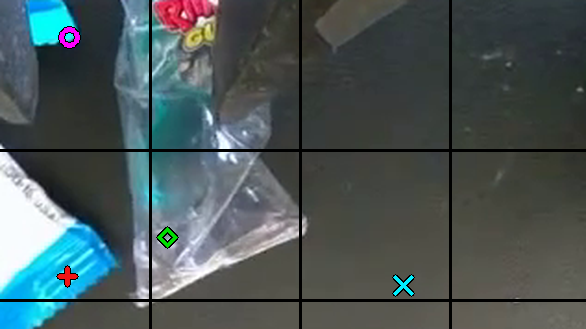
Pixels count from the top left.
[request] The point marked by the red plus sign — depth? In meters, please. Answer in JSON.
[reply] {"answer_m": 0.116}
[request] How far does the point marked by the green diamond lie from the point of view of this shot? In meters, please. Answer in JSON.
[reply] {"answer_m": 0.118}
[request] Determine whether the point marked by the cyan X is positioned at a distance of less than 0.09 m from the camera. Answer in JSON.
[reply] {"answer": false}
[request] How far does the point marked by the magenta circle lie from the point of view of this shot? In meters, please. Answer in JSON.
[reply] {"answer_m": 0.115}
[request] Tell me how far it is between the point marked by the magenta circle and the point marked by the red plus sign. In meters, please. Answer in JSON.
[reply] {"answer_m": 0.049}
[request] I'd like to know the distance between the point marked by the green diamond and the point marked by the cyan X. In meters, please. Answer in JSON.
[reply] {"answer_m": 0.052}
